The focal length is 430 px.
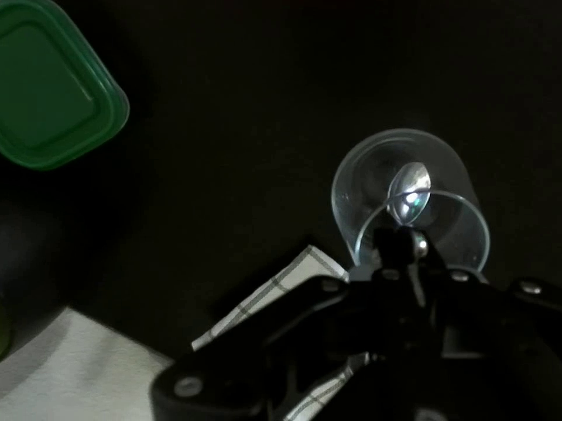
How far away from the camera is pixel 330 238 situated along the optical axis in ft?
1.113

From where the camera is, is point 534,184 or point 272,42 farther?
point 534,184

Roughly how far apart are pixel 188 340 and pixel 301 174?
0.192 meters

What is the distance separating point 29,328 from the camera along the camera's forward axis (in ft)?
0.888

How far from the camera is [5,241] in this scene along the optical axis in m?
0.263

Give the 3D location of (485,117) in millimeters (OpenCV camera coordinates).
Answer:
(142, -64, 286)

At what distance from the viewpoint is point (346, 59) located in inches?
10.97

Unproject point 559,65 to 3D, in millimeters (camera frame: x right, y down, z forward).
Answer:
(183, -95, 267)

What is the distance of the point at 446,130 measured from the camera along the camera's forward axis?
0.959 ft

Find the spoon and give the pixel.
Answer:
(410,187)

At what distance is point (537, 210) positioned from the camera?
12.31 inches

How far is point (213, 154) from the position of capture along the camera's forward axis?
316 mm

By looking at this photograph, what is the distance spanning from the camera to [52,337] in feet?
1.179

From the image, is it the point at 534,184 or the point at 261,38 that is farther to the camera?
the point at 534,184

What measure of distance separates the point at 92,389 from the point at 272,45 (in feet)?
0.955

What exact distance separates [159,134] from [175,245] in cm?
9.2

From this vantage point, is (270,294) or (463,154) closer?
(463,154)

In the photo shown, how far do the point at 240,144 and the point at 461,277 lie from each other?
0.216 meters
